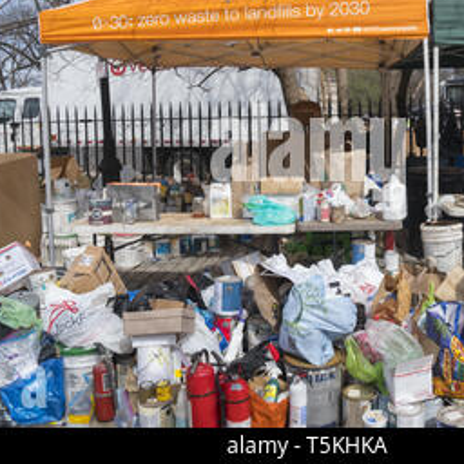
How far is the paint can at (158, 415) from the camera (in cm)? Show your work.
Endpoints: (137, 413), (173, 413)
True span ≈ 18.9 cm
Span in pixels = 173 − 137 = 36 px
Focal length ≈ 540 px
Depth = focal length × true span ÷ span in pixels = 540 × 18.9 ÷ 36 = 283.5 cm
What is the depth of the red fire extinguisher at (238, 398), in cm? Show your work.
Endpoints: (235, 375), (238, 427)
True span ≈ 27.4 cm
Span in pixels = √((238 − 235)² + (427 − 375)²) = 52 px
Depth = focal length × true span ÷ span in pixels = 540 × 27.4 ÷ 52 = 284.5 cm
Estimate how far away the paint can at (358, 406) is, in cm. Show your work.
Endpoints: (358, 384), (358, 427)
True span ≈ 24.0 cm
Span in pixels = 427 − 384 = 43 px
Depth = focal length × true span ÷ span in pixels = 540 × 24.0 ÷ 43 = 301.4 cm
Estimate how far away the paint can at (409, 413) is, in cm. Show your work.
Endpoints: (394, 412), (425, 412)
True span ≈ 16.1 cm
Span in pixels = 425 − 394 = 31 px
Depth = focal length × true span ÷ span in pixels = 540 × 16.1 ÷ 31 = 280.5 cm
